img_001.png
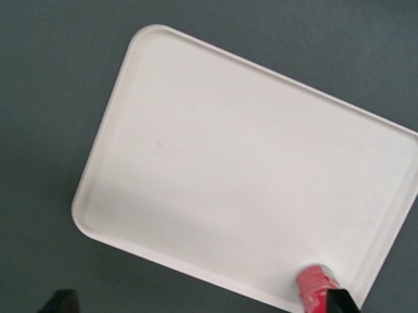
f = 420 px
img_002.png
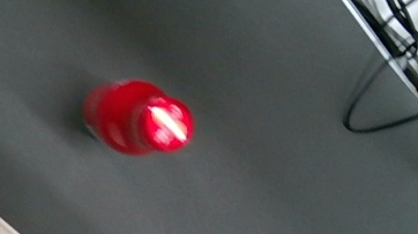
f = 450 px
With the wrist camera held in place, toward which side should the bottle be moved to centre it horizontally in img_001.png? left
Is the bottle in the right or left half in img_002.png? left
